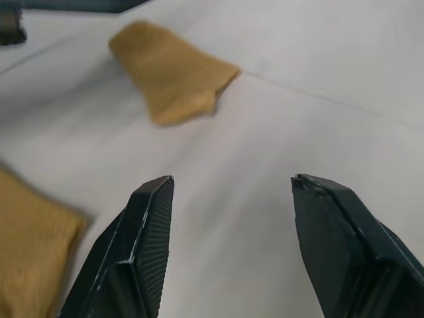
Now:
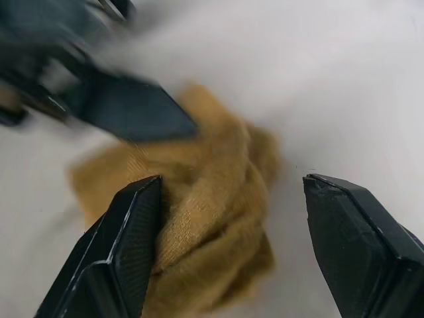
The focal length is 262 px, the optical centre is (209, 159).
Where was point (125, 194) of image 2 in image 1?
on the gripper
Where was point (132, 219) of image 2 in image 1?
on the gripper
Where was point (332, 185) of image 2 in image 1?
on the gripper
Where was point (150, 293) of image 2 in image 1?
out of view
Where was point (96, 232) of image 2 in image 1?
on the gripper
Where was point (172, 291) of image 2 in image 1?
out of view
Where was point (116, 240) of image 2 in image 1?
on the gripper
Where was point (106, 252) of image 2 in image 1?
on the gripper
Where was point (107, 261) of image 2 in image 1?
on the gripper
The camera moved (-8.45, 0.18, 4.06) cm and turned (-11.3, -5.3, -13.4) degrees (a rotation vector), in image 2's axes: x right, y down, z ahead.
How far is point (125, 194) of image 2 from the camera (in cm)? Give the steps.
Match in image 1: it moves with the camera, so can't triangulate
Estimated depth ≈ 7.4 cm
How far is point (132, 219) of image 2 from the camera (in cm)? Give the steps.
Match in image 1: it moves with the camera, so can't triangulate
Estimated depth ≈ 6.8 cm
